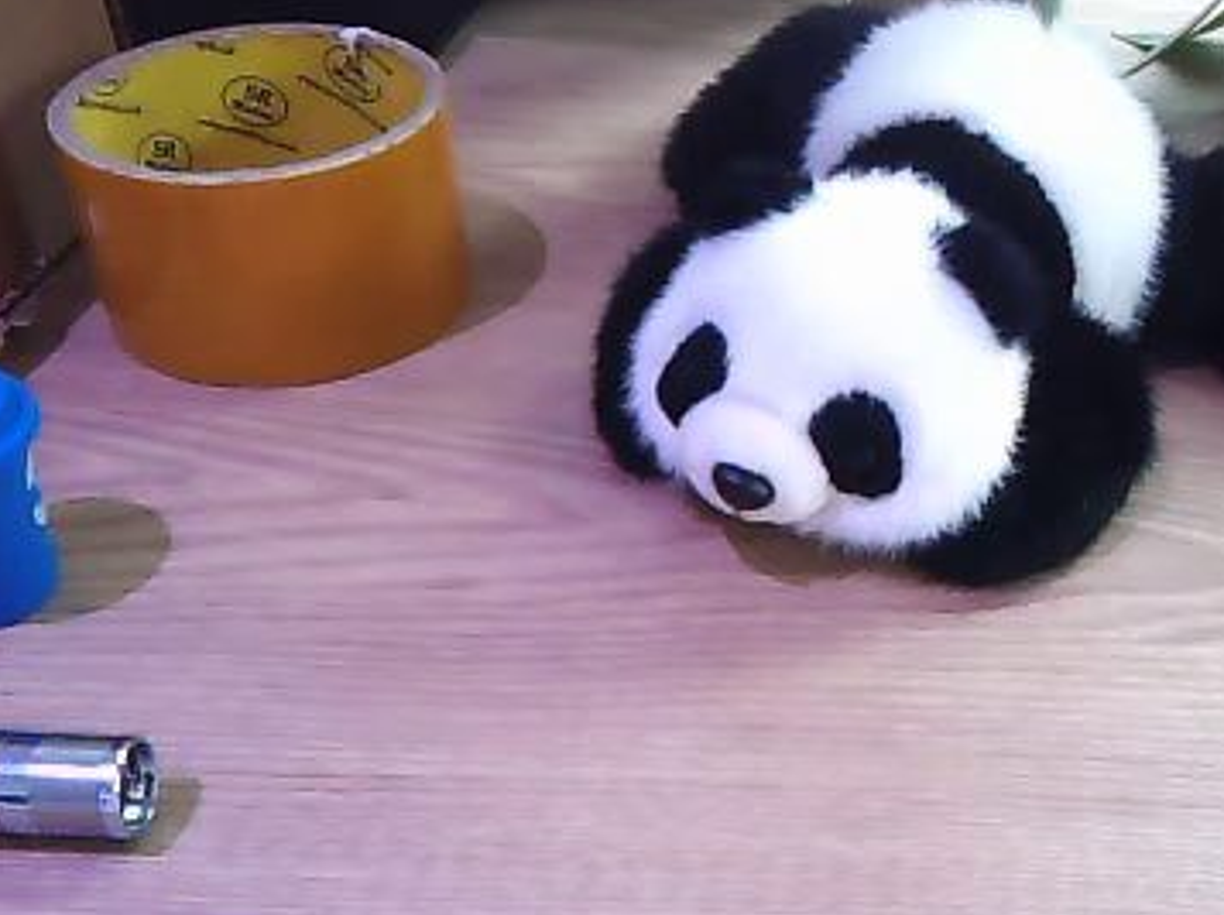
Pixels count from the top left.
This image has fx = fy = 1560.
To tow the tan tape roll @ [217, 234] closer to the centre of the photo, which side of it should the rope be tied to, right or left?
right
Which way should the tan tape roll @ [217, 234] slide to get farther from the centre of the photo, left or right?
left
